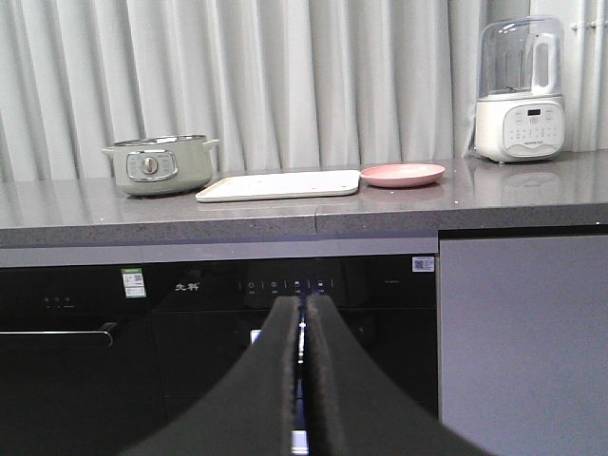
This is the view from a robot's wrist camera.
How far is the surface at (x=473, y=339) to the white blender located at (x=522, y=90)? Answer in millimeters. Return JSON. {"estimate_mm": 713}
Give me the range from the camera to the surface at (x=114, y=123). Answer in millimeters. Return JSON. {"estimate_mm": 1589}
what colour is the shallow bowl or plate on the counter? it's pink.
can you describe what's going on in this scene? it's a kitchen-style counter with a few things sitting on top, including a lidded pot, a flat board, a shallow dish and a blender. below it are dark glossy panels, one of which looks pulled out, and a plain grey panel on the right. a pale pleated backdrop hangs behind it all, and a dark gripper shape pokes in from the bottom.
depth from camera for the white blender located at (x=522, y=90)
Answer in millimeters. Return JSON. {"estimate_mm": 1265}
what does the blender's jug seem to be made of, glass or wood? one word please glass
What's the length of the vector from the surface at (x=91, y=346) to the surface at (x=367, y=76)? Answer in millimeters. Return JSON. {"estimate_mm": 1053}
